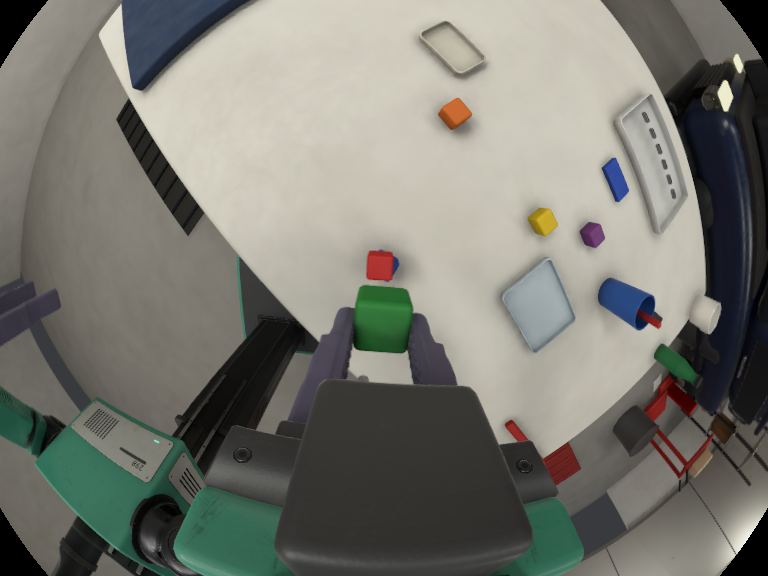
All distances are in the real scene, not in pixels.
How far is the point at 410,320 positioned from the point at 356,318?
29 millimetres

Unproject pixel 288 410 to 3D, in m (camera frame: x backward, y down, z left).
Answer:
(-1.553, 0.807, 0.629)

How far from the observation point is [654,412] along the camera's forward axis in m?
1.651

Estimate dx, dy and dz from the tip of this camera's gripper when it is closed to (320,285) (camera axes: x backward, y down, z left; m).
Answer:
(-0.222, -0.025, 0.093)

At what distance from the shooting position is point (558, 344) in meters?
0.429

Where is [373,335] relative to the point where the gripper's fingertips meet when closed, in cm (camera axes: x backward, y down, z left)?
(2.2, 0.5, 0.4)

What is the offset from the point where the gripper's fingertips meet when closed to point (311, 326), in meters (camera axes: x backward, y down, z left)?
(-0.243, 0.040, 0.114)

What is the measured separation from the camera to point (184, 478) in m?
0.244

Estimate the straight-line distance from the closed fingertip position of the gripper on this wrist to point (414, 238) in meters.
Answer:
0.225

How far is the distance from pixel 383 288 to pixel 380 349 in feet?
0.122

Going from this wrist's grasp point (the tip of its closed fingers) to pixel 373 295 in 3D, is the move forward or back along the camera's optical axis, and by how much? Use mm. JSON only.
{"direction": "back", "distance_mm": 18}

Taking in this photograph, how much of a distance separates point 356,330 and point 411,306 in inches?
1.30

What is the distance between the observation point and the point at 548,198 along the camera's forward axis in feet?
1.135

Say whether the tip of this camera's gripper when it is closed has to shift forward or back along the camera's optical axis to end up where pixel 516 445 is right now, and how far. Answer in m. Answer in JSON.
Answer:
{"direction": "back", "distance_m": 0.111}

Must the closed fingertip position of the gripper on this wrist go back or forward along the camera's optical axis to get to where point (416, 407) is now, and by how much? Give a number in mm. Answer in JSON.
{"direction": "back", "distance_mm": 125}

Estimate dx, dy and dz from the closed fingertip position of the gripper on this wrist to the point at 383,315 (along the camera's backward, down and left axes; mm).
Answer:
(26, -7, -1)

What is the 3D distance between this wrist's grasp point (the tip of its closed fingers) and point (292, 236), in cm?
25.6

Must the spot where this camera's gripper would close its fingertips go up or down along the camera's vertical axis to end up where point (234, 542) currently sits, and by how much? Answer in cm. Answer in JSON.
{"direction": "down", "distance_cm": 2.3}

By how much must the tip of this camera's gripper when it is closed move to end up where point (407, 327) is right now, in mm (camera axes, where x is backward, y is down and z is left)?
(23, 0, -15)

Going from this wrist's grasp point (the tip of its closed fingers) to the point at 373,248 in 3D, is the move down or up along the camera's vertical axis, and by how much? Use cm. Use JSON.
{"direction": "up", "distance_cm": 7.7}
